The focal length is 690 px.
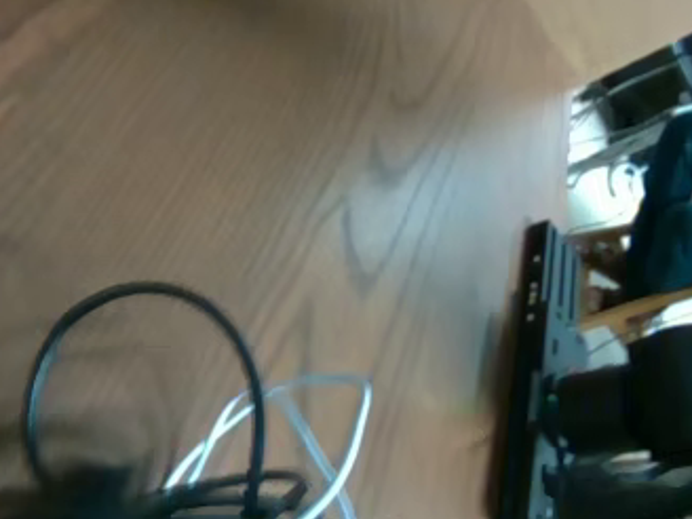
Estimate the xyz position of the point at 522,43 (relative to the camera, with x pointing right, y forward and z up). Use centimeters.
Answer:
(20.8, 80.5, 25.5)

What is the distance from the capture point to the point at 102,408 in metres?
0.28

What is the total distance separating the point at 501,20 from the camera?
2.562ft

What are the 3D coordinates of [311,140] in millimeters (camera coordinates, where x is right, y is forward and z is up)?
(-23, 445, 77)

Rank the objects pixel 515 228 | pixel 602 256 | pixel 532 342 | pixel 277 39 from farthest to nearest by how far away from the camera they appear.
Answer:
1. pixel 602 256
2. pixel 515 228
3. pixel 532 342
4. pixel 277 39

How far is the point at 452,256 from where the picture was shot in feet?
1.75

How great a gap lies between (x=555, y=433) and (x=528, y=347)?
0.257 ft

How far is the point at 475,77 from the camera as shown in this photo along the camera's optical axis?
67.4 centimetres

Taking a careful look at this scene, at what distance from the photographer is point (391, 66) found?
21.88 inches

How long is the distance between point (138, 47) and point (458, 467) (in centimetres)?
32.5

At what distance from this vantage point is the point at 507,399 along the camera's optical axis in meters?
0.53

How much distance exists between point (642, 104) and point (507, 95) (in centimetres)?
283.1

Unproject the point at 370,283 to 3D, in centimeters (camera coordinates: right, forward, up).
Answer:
(1.6, 44.6, -1.6)

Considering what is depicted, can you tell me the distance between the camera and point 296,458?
354 millimetres

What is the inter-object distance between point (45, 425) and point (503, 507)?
1.064ft

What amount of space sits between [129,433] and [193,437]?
0.106 ft

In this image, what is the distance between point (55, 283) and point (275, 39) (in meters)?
0.24

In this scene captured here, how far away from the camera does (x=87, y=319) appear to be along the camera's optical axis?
290 mm

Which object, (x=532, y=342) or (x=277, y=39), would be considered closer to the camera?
(x=277, y=39)

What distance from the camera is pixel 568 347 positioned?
0.57 m

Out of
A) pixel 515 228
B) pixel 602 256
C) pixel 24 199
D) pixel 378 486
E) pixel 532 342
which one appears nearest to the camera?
pixel 24 199

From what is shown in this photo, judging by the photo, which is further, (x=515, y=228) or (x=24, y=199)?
(x=515, y=228)

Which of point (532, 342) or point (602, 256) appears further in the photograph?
point (602, 256)
